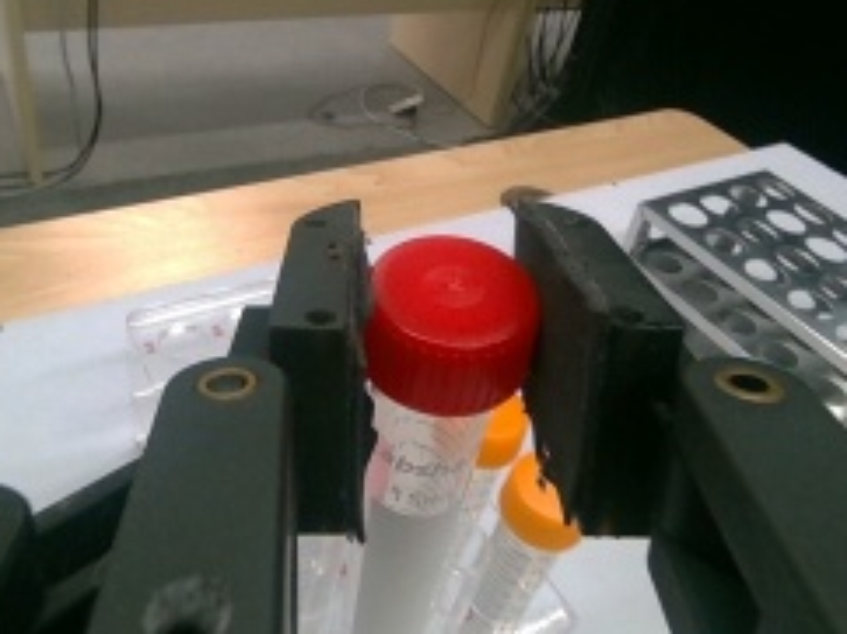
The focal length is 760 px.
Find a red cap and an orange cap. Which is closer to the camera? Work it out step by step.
Red cap: at (456, 317), depth ≈ 9.7 cm
Orange cap: at (533, 513), depth ≈ 16.9 cm
Comparison: 9.7 < 16.9
Closer to the camera: red cap
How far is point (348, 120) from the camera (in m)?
1.981
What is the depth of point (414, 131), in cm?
197.6
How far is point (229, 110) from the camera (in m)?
1.948
